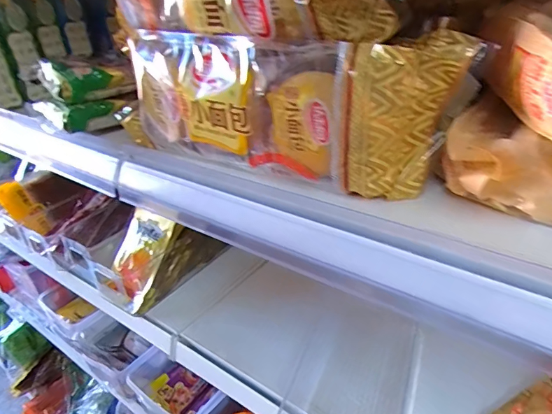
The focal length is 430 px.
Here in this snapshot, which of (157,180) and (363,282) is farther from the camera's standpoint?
(157,180)

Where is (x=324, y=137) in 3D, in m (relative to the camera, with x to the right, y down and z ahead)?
(0.032, -0.046, 0.282)

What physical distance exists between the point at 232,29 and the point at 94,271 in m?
0.416

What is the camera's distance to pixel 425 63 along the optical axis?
0.248 m

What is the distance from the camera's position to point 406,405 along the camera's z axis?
0.435m

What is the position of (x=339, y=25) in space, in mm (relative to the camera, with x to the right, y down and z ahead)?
(43, -123, 292)

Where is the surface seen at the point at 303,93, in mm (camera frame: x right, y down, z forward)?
(18, -73, 279)

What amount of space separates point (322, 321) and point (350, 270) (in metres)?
0.256

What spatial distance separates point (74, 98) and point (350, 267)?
32.7cm

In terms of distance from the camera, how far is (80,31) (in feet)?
2.152

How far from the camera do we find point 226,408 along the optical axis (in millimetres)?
664

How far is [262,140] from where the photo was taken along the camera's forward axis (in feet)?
1.050

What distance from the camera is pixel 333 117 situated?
0.276 meters

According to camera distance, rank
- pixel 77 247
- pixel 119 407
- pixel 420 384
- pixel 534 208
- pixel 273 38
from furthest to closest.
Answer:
pixel 119 407, pixel 77 247, pixel 420 384, pixel 273 38, pixel 534 208

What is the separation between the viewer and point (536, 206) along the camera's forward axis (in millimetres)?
254

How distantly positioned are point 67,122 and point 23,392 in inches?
42.37

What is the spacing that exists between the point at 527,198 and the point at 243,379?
348 mm

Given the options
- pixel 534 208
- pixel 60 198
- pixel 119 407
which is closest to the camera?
pixel 534 208

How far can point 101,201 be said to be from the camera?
727 millimetres

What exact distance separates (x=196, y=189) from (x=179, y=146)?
53 millimetres

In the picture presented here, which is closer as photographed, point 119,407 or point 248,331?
point 248,331

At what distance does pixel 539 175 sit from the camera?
0.240 meters

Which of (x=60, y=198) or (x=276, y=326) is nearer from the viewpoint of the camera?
(x=276, y=326)
